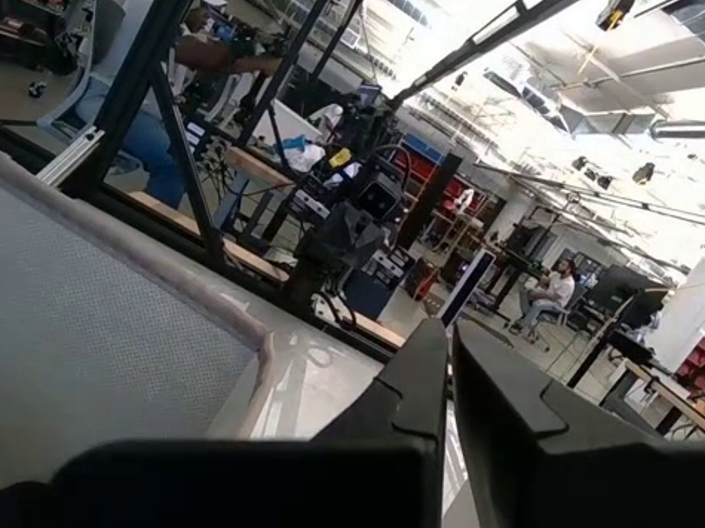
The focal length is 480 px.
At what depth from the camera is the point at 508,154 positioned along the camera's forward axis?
5.08 metres

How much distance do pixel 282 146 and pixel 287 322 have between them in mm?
1679

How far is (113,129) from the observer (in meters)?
0.73

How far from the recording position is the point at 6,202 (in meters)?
0.20

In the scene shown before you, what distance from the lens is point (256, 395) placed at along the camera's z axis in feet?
0.62

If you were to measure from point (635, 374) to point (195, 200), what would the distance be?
12.095ft

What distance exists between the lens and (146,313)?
7.66 inches

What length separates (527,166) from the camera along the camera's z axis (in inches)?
198.98

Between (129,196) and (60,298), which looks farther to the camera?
(129,196)

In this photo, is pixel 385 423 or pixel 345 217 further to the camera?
pixel 345 217

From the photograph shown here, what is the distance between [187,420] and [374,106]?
559mm

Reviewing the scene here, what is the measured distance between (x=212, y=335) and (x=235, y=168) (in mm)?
2000

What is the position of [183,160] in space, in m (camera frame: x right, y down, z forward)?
(-0.251, -0.154, 0.743)

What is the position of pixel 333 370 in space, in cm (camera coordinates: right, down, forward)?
(-2.6, 14.8, 67.7)

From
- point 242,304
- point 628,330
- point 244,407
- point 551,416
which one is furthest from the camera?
point 628,330

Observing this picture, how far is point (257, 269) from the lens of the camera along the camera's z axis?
82.8 centimetres

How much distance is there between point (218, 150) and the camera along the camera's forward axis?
2.10 meters

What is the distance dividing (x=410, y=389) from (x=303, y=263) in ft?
2.34

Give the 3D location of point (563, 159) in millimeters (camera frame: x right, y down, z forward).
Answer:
(2254, -1119, 4970)

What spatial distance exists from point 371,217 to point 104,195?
0.44 meters

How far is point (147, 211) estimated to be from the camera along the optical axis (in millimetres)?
814

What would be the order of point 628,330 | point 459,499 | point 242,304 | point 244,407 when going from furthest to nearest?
point 628,330 > point 242,304 > point 459,499 > point 244,407

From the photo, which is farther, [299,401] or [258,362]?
[299,401]
